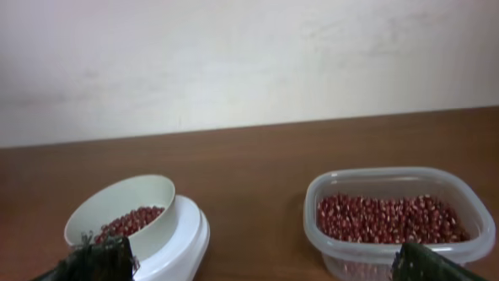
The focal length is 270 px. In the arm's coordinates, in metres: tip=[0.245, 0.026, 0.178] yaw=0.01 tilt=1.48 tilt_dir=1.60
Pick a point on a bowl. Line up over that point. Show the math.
Bowl: at (145, 190)
Spot straight below the gripper: below the picture
Gap right in the picture ≈ -0.188 m
Gap up in the picture ≈ 0.225 m
Picture right, in the arm's axes = (cos(yaw), sin(yaw)) = (cos(0.01), sin(0.01)) = (1.000, 0.010)
Picture up, in the arm's axes = (-sin(yaw), cos(yaw)) = (-0.010, 1.000)
Move = gap right × picture right + gap up × picture up = -0.188 × (1.000, 0.010) + 0.225 × (-0.010, 1.000) = (-0.190, 0.223) m
Target = tip + move = (0.245, 0.026) + (-0.190, 0.223) = (0.055, 0.249) m
Length of the move = √((-0.190)² + 0.223²) = 0.293 m
Lined up to begin with (within 0.02 m)? 0.293 ≥ 0.02, so no
